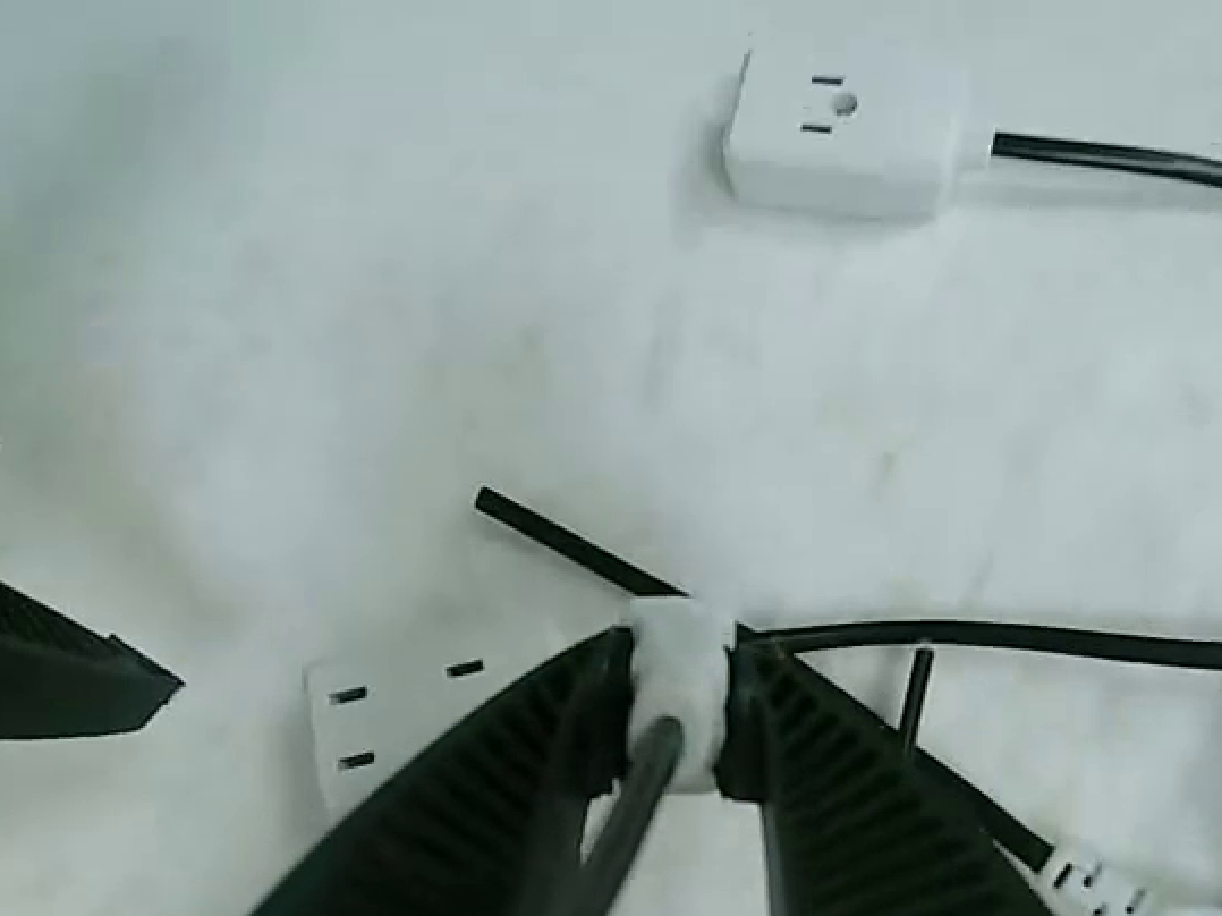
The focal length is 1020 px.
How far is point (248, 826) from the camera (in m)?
0.21
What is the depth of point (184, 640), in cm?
22.6
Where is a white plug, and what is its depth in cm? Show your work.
Pixel: (851, 130)
Edge pixels: (733, 117), (990, 146)
Apparent size = sqrt((990 - 733)**2 + (146 - 117)**2) = 259 px
Physical size ~ 6.1 cm
Distance = focal length * physical size / apparent size = 1020 * 6.1 / 259 = 24.0 cm
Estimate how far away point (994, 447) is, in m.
0.22
